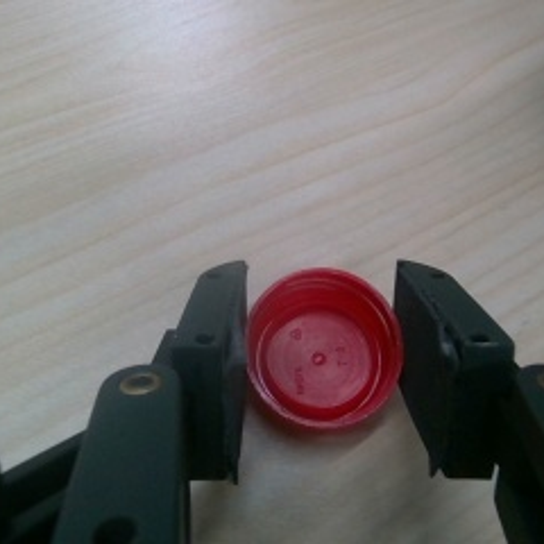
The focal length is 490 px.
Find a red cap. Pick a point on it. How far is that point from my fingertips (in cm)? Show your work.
Where the fingertips would meet: pixel (316, 304), depth ~ 11.4 cm
Red cap: pixel (325, 354), depth ~ 9.4 cm
Ahead = object depth - fingertip depth = 9.4 - 11.4 = -2.0 cm
Right of the fingertips ~ 0.0 cm
Down from the fingertips ~ 0.8 cm
Straight-line distance = sqrt(ahead**2 + right**2 + down**2) = sqrt((-2.0)**2 + 0.0**2 + 0.8**2) = 2.2 cm
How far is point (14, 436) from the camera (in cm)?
10.2
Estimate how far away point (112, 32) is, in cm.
16.2
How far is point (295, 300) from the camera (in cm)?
9.7
